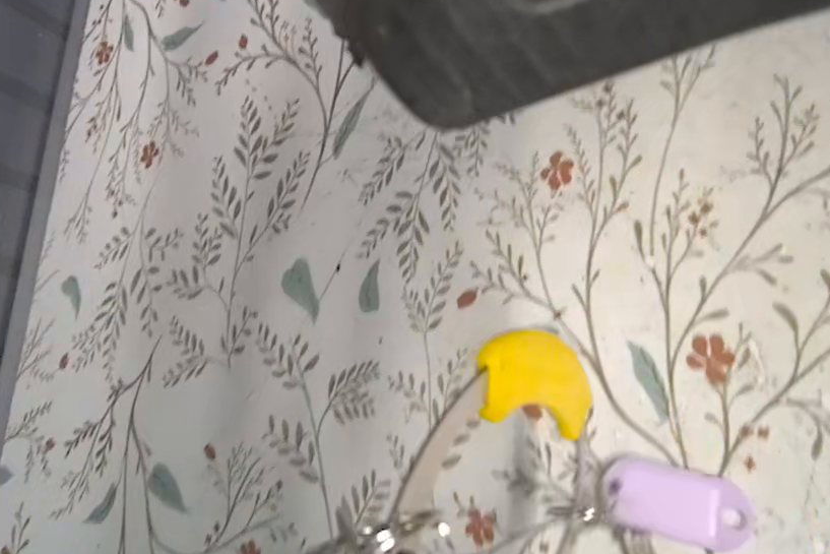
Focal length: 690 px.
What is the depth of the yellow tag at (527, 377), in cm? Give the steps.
Actual span ≈ 4.4 cm
Endpoints: (478, 365), (590, 393)
Span in the image = √((590 − 478)² + (393 − 365)²) = 115 px
Depth = focal length × actual span ÷ span in the image = 690 × 4.4 ÷ 115 = 26.4 cm
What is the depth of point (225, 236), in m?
0.37
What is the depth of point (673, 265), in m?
0.26
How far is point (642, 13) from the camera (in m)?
0.07
